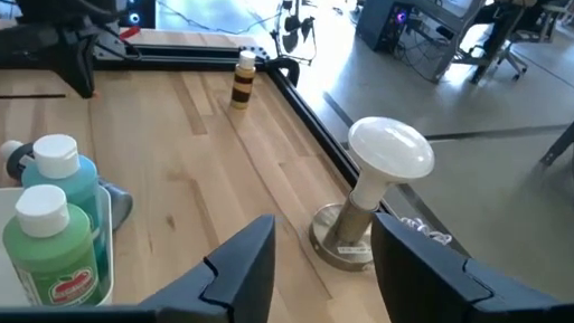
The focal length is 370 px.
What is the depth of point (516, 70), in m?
3.996
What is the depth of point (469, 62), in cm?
333.6
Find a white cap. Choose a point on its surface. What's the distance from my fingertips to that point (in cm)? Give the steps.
Where the fingertips would meet: at (332, 232), depth ≈ 10.9 cm
White cap: at (41, 206), depth ≈ 22.2 cm
Ahead = object depth - fingertip depth = 22.2 - 10.9 = 11.3 cm
Right of the fingertips ≈ -16.7 cm
Down from the fingertips ≈ 0.4 cm
Total distance = √(ahead² + right² + down²) = √(11.3² + (-16.7)² + 0.4²) = 20.2 cm
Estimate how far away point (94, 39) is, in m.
0.454
